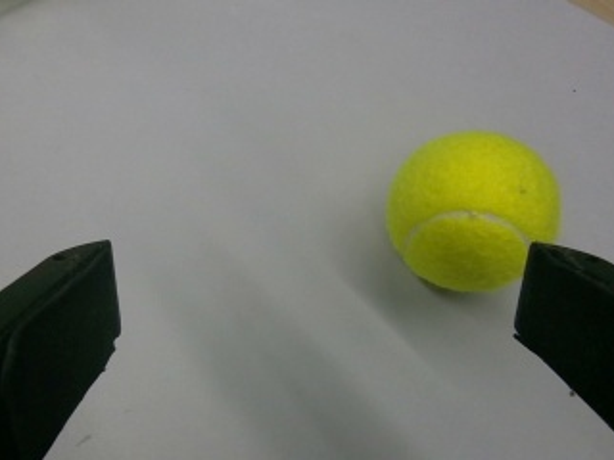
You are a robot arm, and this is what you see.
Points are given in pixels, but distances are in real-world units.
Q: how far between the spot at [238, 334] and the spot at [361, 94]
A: ~153 mm
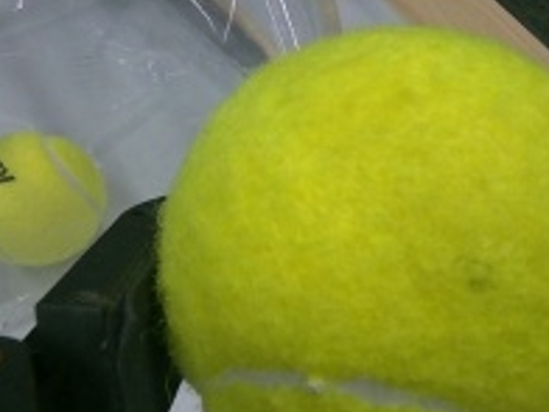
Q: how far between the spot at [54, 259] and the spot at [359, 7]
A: ~274 mm
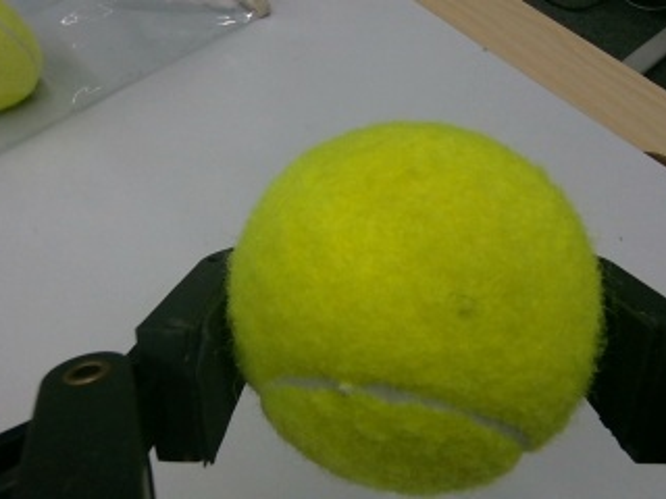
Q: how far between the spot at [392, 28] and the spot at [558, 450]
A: ~289 mm
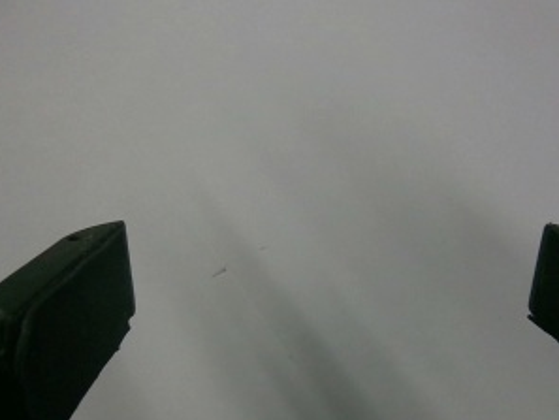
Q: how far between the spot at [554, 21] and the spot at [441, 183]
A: ~112 mm
